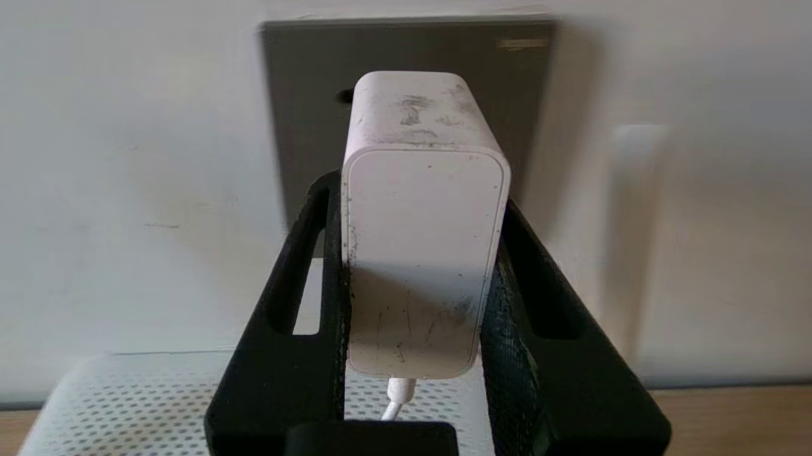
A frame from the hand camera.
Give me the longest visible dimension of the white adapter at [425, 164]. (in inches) Maybe 2.8 inches.
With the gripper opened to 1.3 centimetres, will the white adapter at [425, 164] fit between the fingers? no
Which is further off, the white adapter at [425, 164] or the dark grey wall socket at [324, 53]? Farther: the dark grey wall socket
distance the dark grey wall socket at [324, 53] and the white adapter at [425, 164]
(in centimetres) Close to 8.5 centimetres.
